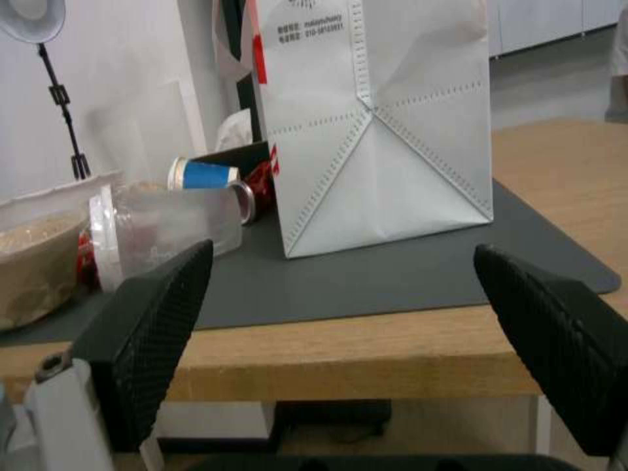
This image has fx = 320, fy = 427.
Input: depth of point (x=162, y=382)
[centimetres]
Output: 8.4 centimetres.
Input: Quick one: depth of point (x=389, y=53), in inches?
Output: 10.3 inches.
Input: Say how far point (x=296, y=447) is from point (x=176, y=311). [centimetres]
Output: 113.6 centimetres.
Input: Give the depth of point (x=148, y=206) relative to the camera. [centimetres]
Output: 31.1 centimetres.
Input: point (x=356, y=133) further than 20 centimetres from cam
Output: Yes.
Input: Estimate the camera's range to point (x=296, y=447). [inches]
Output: 43.1 inches.
